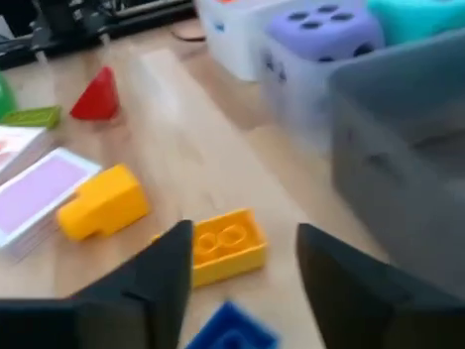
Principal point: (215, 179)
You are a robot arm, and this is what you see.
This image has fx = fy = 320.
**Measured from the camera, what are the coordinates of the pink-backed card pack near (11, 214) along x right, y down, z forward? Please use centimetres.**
(-15.4, 2.6, 24.2)

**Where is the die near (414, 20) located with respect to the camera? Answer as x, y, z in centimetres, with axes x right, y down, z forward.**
(15.3, -12.4, 24.7)

